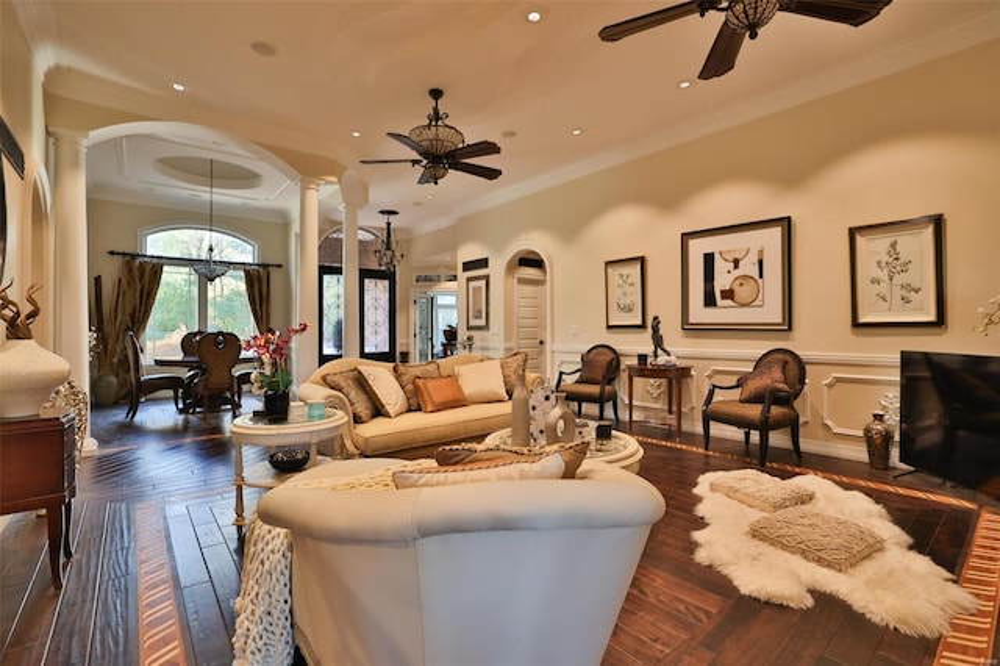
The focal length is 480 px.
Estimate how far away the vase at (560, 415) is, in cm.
247.7
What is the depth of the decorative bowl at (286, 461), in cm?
305.9
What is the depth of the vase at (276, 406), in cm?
283.4
